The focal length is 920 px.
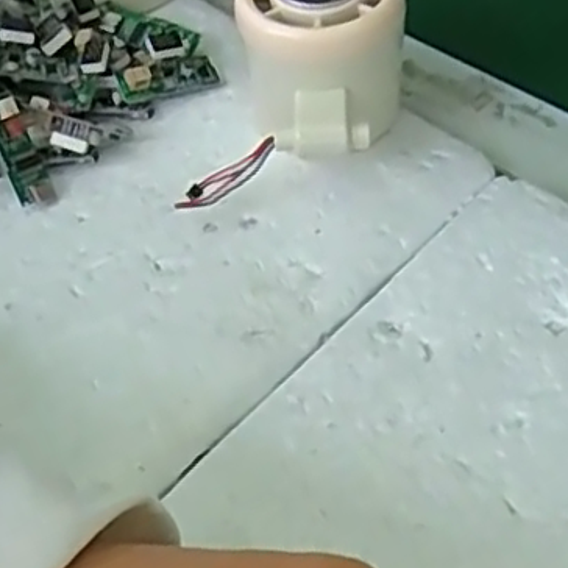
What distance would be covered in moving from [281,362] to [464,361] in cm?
5.5

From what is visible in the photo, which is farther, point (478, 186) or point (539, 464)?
point (478, 186)

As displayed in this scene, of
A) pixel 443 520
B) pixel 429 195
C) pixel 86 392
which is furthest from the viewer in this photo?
pixel 429 195

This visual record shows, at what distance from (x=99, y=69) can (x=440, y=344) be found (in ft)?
0.533

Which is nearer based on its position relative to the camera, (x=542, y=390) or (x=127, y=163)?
(x=542, y=390)

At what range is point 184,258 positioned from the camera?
1.011ft

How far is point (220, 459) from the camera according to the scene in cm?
26.5

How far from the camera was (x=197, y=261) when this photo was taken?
0.308m

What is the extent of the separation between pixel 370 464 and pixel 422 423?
0.020 meters

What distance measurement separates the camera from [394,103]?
331mm

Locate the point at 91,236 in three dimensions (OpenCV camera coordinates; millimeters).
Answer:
(-66, -16, 315)

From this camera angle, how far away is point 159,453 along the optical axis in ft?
0.876

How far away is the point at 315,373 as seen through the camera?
0.914 ft

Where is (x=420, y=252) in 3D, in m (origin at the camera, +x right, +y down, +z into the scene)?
(0.045, -0.011, 0.303)

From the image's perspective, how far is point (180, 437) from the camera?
0.269 m

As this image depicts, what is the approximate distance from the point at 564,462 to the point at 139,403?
0.123 metres

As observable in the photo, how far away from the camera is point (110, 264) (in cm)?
30.6

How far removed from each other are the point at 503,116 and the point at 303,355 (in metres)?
0.137

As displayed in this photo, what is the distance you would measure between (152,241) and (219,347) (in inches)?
1.94

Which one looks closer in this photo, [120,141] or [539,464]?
[539,464]

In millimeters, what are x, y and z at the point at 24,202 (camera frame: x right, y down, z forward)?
(-91, -29, 322)

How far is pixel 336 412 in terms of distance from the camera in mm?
268

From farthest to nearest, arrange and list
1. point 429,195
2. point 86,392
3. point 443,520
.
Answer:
point 429,195, point 86,392, point 443,520
